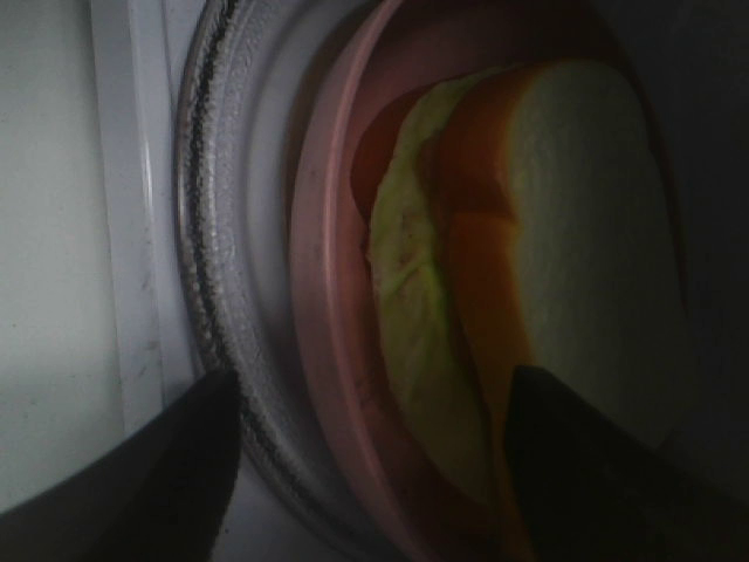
Considering the pink plate at <322, 294> and the turntable at <224, 234>, the one nearest the gripper tips turns out to be the pink plate.
Measured sideways from the fingers, the position of the sandwich at <562, 234> is 53 mm right.
To be aimed dead at the sandwich at <562, 234>, I should move in my camera view up.
The fingertips would come level with the sandwich at <562, 234> after a forward move of 53 mm.
